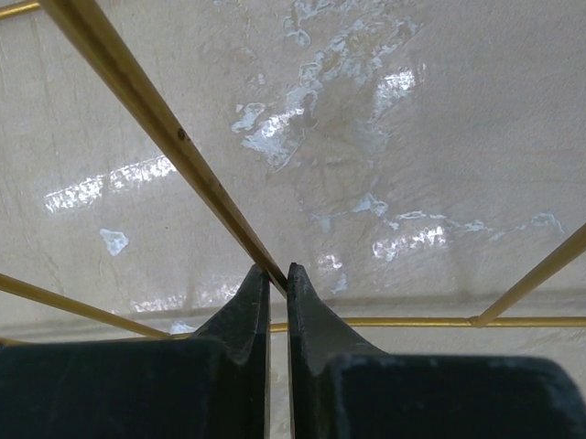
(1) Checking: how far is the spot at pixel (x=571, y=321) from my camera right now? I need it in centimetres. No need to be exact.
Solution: I'd estimate 21 cm.
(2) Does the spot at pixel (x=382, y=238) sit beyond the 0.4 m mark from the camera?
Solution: No.
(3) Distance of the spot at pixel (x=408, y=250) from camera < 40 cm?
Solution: Yes.
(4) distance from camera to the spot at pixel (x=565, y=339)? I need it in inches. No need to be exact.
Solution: About 9 in from the camera.
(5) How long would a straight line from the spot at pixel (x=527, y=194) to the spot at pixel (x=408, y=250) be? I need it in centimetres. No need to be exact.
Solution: 6 cm or so.
